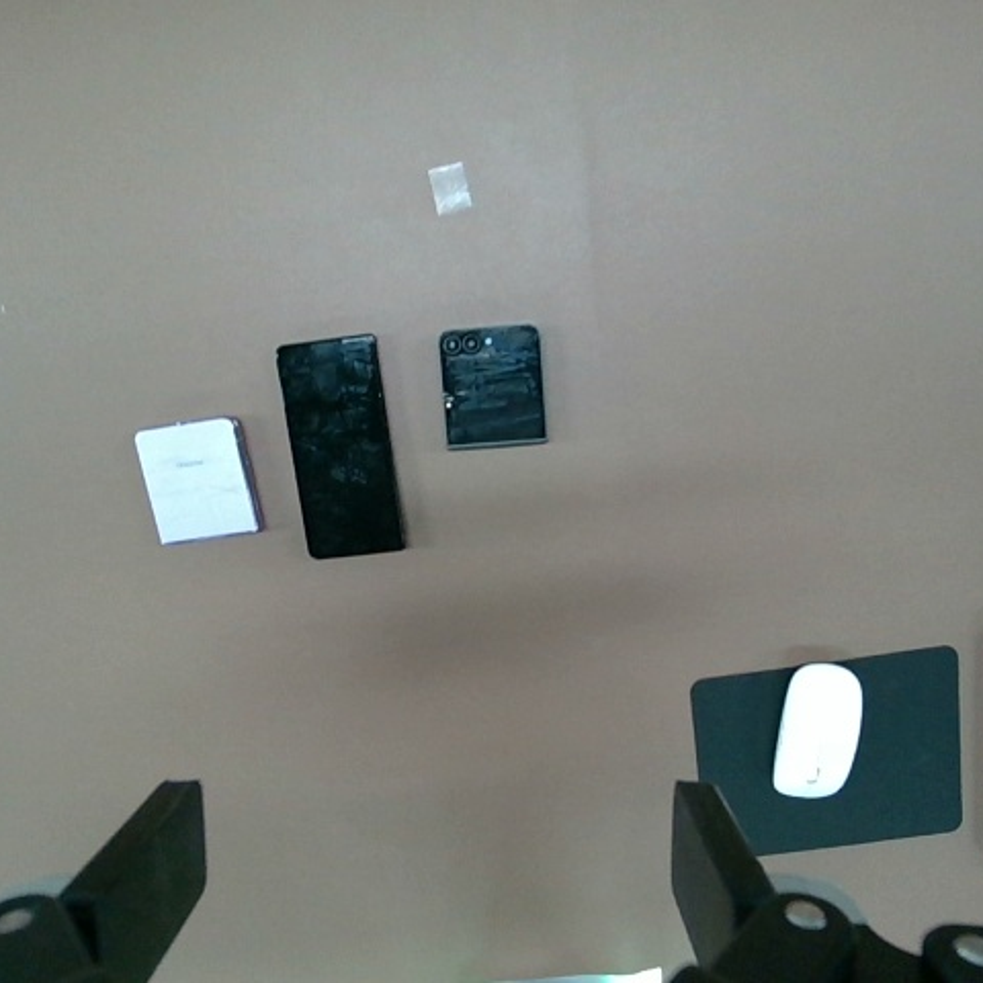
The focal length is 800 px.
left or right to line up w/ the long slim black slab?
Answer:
left
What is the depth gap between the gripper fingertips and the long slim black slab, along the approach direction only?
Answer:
about 41.6 centimeters
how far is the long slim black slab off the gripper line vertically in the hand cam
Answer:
6.4 centimeters up
